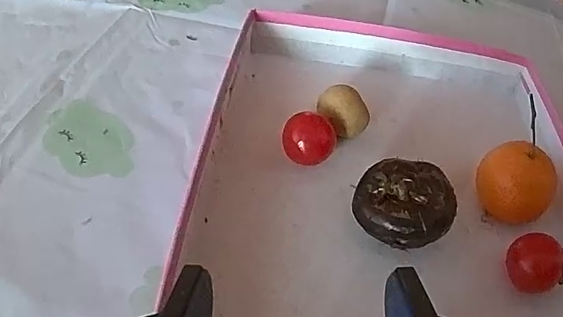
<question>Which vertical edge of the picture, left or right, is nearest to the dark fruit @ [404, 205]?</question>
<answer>right</answer>
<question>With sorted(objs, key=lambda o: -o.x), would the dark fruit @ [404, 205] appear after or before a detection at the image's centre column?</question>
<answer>before</answer>
